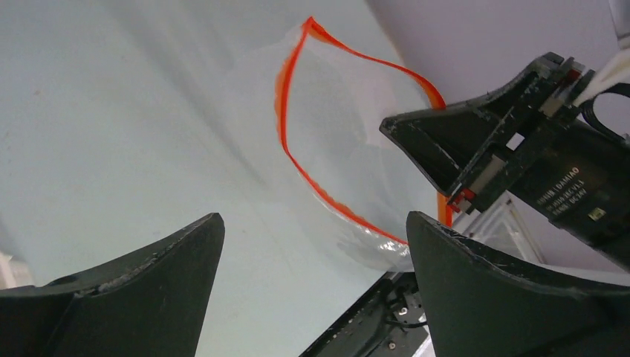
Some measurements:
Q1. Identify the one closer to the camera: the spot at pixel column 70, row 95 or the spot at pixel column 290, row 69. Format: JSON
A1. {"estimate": "spot at pixel column 70, row 95"}

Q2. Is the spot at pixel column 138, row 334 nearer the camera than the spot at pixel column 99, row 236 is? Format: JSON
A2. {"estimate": true}

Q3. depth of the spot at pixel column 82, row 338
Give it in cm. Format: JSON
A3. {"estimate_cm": 6.1}

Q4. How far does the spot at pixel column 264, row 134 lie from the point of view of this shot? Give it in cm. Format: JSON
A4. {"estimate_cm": 48.8}

